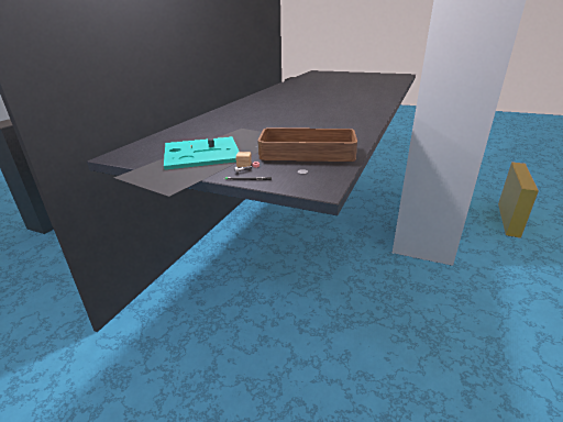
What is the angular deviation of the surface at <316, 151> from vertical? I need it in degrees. 0
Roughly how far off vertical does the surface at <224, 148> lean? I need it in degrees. 89
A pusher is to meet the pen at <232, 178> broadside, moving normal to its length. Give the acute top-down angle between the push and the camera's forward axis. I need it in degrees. 3
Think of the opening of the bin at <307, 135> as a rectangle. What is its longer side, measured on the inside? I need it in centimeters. 25.7
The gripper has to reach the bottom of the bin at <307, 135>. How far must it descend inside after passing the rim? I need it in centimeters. 4.6
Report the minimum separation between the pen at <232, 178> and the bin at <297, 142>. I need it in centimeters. 12.7
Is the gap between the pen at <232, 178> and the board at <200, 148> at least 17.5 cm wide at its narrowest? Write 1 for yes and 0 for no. 0
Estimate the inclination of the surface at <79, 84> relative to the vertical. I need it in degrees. 0
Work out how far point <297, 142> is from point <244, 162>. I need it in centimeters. 15.0
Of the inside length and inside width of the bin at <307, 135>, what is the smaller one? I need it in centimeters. 12.6
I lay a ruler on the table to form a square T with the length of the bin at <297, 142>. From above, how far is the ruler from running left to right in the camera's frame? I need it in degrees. 84
